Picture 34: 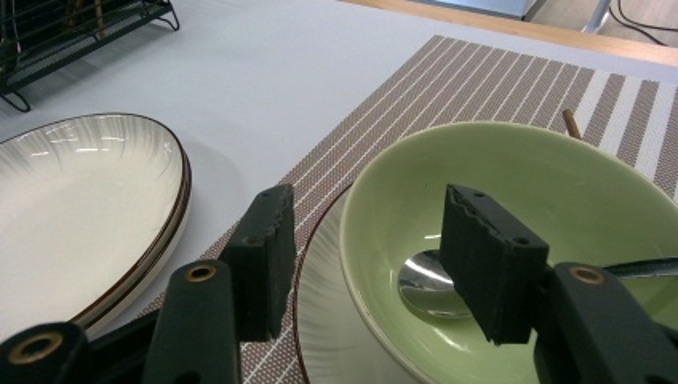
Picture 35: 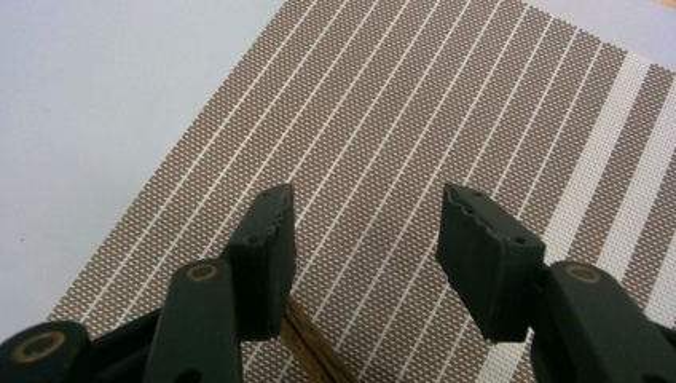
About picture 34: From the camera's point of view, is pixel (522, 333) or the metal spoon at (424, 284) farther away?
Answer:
The metal spoon at (424, 284)
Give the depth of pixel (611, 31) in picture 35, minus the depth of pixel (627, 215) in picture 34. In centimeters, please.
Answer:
2.9 centimeters
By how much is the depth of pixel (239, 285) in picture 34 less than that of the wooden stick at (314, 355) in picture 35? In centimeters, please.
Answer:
4.0 centimeters
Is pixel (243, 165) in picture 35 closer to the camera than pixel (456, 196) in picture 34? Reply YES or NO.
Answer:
NO
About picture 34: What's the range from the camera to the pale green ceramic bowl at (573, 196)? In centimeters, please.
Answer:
15.1 centimeters
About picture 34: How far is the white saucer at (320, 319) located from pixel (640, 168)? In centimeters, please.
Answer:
23.0 centimeters
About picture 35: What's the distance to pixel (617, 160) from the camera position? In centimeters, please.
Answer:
14.9 centimeters
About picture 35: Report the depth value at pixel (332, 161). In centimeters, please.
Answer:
14.7 centimeters
